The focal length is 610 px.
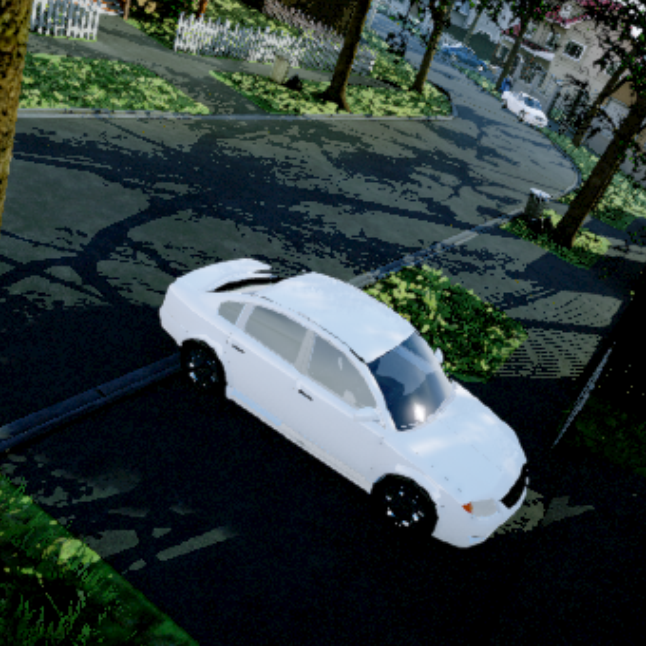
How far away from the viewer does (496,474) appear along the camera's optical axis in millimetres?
6091

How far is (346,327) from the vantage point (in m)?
6.54

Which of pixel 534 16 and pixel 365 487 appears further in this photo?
pixel 534 16

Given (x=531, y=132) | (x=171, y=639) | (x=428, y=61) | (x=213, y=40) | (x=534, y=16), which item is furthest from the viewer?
(x=531, y=132)

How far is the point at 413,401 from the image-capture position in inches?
256

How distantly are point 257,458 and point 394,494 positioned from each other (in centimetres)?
151

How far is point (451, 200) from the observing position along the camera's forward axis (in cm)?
1703

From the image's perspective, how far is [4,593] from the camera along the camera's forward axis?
16.2 feet

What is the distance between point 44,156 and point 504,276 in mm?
9157

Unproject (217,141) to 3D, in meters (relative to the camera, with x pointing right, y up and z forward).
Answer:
(-2.32, 4.22, 14.53)

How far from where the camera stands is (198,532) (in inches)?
225

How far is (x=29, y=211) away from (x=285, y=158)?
7006 mm

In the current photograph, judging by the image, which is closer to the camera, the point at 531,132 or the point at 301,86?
the point at 301,86

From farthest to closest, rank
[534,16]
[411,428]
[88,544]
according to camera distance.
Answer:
[534,16], [411,428], [88,544]

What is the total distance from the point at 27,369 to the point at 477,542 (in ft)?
16.3

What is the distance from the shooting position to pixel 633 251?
18934 mm

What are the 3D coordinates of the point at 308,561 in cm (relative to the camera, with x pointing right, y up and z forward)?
(-8, -217, 574)

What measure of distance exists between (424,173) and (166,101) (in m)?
7.53

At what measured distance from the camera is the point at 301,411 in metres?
6.51

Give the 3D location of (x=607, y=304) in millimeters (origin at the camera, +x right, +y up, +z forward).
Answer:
(6929, 436, 13845)

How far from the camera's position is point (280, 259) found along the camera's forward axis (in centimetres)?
1070

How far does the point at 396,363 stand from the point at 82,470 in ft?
11.9

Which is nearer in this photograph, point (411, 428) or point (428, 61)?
point (411, 428)
